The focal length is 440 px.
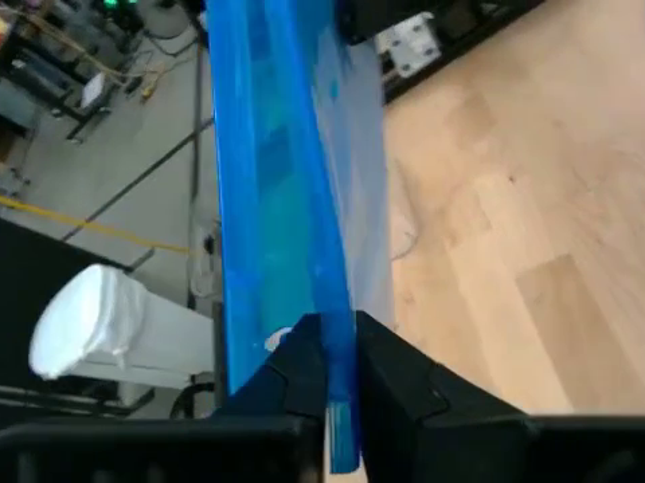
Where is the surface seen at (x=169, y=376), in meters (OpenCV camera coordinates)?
(-0.590, 0.522, 1.630)

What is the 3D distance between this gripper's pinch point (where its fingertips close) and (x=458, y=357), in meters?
0.318

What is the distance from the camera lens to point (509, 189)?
426 mm

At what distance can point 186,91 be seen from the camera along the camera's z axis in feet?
10.118

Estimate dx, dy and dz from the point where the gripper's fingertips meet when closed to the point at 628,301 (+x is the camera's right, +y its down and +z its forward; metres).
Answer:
(0.223, 0.024, 0.226)

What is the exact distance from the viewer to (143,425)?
0.034 m

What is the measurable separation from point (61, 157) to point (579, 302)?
5148mm

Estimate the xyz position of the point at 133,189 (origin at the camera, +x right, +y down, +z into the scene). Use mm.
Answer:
(-1361, -372, 3033)

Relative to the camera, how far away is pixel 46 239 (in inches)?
84.54

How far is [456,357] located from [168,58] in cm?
385.3

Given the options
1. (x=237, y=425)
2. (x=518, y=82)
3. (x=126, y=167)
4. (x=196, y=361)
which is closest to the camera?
(x=237, y=425)

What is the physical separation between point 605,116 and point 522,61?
0.115m

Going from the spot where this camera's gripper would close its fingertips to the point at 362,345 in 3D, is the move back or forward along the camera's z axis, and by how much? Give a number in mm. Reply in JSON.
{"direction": "back", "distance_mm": 24}

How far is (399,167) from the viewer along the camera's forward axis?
0.518 meters

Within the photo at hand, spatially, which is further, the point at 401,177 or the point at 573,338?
the point at 401,177

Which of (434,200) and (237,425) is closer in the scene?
(237,425)

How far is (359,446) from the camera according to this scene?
8.5cm

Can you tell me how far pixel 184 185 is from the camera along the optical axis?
2.592m

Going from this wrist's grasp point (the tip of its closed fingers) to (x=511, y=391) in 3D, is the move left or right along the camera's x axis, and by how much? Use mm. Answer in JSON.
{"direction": "right", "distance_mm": 149}

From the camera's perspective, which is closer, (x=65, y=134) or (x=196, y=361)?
(x=196, y=361)

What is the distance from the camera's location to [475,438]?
46 millimetres

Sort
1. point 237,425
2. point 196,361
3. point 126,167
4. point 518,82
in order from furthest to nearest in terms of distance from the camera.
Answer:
point 126,167 → point 196,361 → point 518,82 → point 237,425

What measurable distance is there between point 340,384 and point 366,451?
14 millimetres

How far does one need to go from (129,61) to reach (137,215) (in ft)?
7.167

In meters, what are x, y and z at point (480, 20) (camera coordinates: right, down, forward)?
(0.178, -0.251, 0.508)

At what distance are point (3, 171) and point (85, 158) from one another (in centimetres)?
187.9

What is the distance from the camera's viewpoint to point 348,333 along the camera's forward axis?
3.44 inches
